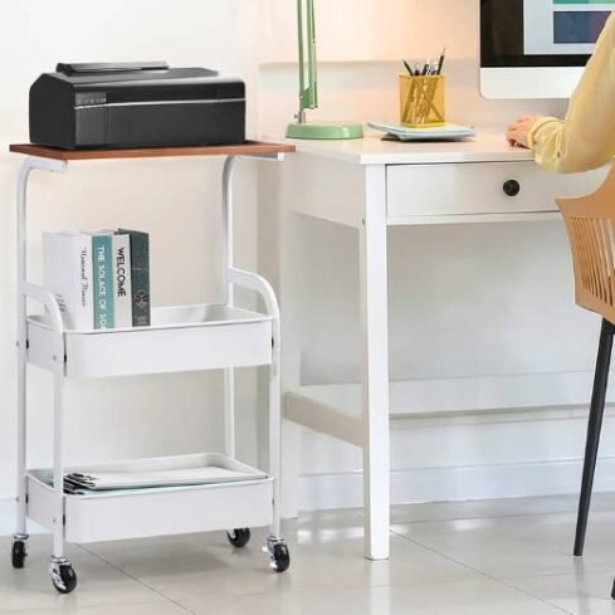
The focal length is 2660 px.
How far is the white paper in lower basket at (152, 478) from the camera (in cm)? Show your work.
Edge pixels: (64, 482), (262, 473)
True size ~ 37.1 cm
Size in pixels = sqrt((262 - 64)**2 + (482 - 473)**2) = 198 px
Distance from the camera = focal length * true size / size in pixels = 2660 * 37.1 / 198 = 498.4 cm
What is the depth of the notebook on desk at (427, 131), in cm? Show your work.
Edge pixels: (369, 128), (473, 129)
True size ~ 20.7 cm
Size in pixels = sqrt((473 - 369)**2 + (129 - 128)**2) = 104 px
Distance from the camera = focal length * true size / size in pixels = 2660 * 20.7 / 104 = 529.4 cm
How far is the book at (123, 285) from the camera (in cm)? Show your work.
Edge pixels: (120, 233), (123, 328)
True size ~ 17.3 cm
Size in pixels = sqrt((123 - 120)**2 + (328 - 233)**2) = 95 px
Distance from the camera = focal length * true size / size in pixels = 2660 * 17.3 / 95 = 484.4 cm
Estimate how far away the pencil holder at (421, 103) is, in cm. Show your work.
Edge pixels: (421, 75), (421, 127)
True size ~ 10.6 cm
Size in pixels = 127 - 75 = 52 px
Distance from the camera = focal length * true size / size in pixels = 2660 * 10.6 / 52 = 542.2 cm
